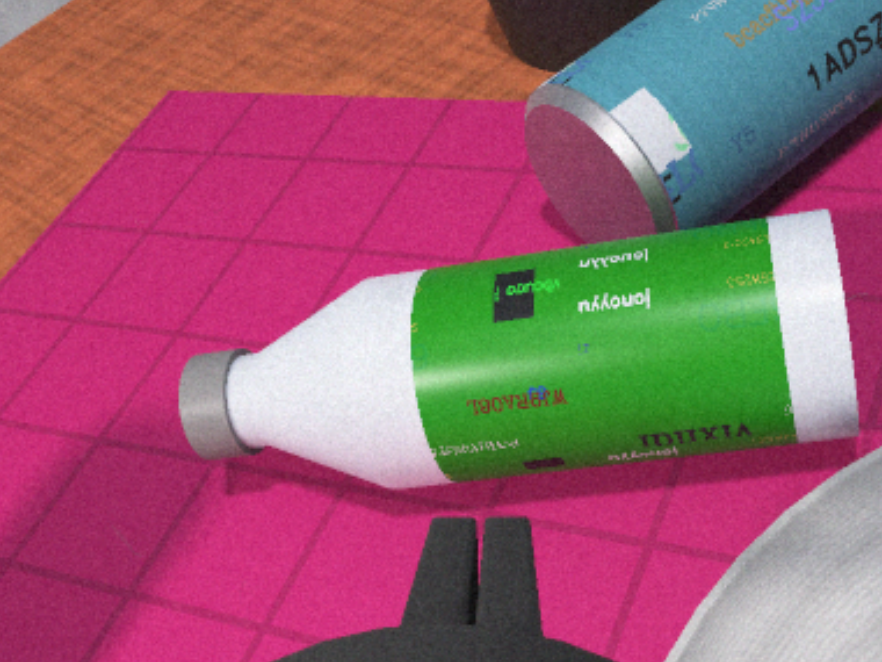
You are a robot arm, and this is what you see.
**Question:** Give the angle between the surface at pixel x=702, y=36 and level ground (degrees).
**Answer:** ~19 degrees

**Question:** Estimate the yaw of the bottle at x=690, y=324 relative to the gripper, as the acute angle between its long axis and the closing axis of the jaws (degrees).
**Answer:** ~3 degrees

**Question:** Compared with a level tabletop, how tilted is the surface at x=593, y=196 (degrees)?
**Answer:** ~90 degrees

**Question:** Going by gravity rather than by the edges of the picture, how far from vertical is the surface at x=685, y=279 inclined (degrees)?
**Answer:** ~78 degrees

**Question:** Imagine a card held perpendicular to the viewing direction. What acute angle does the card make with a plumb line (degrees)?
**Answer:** ~42 degrees

